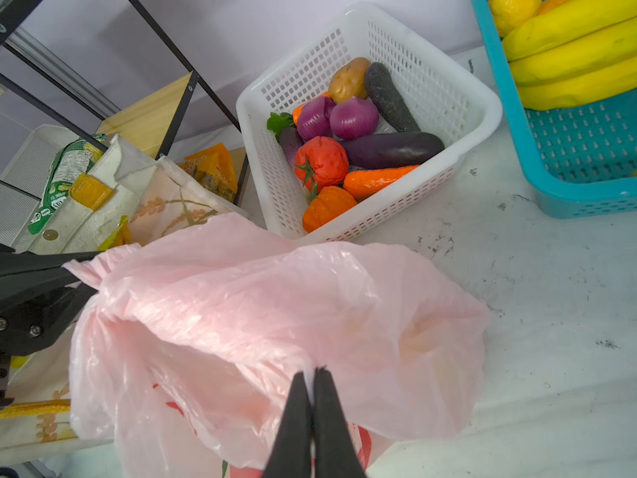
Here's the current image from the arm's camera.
<question>Who's closer to the camera, the spot at [606, 274] or the spot at [368, 172]?</question>
<answer>spot at [606, 274]</answer>
<question>Please tell me the depth of the spot at [610, 372] as seen from the camera. In centimetres, please. Number only.</question>
<answer>23.1</answer>
<question>At what distance from the camera does the spot at [386, 71] appear in centimetres? Number only.</question>
<answer>40.1</answer>
<question>what is distance of the spot at [290, 149] to the camera
In centimetres, please. Number only.</question>
<answer>44.9</answer>
<question>How far is the spot at [386, 71] to the spot at [606, 274] in centimetres? Number only.</question>
<answer>34.4</answer>
<question>Report the depth value at the spot at [502, 209]. In centimetres, please. Number only.</question>
<answer>31.4</answer>
<question>Quick one: depth of the spot at [88, 199] in centimetres? Number only.</question>
<answer>32.3</answer>
